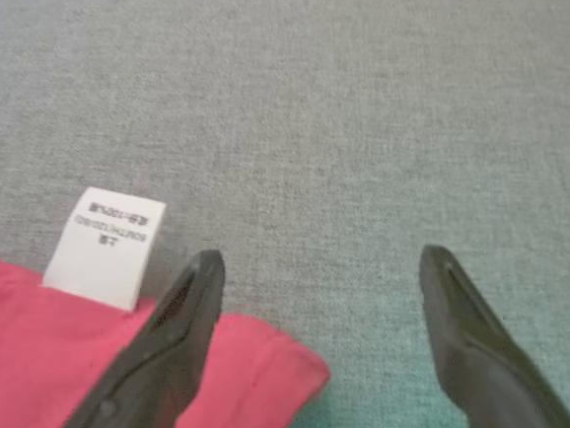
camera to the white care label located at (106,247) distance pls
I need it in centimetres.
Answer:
13.7
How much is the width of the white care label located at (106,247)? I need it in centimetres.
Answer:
2.7
